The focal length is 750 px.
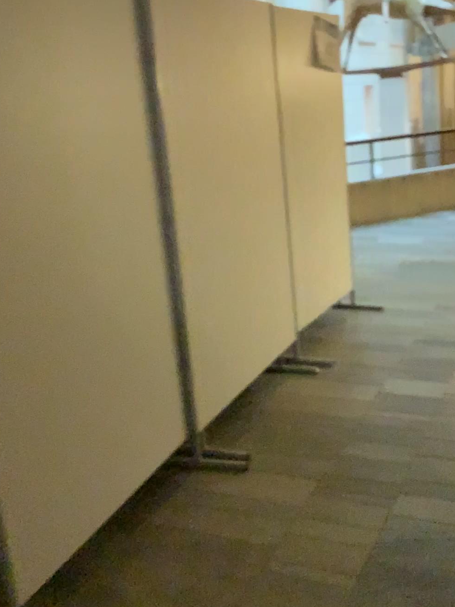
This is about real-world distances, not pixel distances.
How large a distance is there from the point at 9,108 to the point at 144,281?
0.91 metres

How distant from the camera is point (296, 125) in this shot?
13.9 feet

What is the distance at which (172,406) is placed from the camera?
3033mm

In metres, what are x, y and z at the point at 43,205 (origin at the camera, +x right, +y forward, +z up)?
(-0.55, 2.22, 0.29)

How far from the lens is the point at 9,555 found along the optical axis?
2.12 metres

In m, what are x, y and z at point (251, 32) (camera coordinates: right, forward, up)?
(0.12, 3.60, 1.33)

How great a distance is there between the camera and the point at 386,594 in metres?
2.27

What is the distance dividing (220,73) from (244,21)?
42 centimetres

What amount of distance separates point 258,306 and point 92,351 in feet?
4.68

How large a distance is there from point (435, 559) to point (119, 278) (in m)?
1.38

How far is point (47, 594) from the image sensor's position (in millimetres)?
2409

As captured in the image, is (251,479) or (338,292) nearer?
(251,479)

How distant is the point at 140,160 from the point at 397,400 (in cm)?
173

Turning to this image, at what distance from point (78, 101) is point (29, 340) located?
0.78m

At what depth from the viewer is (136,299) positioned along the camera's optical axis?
2739 mm

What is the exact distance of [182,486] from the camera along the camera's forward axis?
9.80ft

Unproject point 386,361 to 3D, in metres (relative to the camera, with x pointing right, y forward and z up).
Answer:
(0.87, 4.08, -0.32)

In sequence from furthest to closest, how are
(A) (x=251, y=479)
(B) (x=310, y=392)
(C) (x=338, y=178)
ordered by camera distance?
(C) (x=338, y=178) → (B) (x=310, y=392) → (A) (x=251, y=479)

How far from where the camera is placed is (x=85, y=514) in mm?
2473

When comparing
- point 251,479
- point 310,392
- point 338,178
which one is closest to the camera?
point 251,479

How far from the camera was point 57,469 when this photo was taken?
2.32 meters

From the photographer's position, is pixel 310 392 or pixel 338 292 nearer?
pixel 310 392
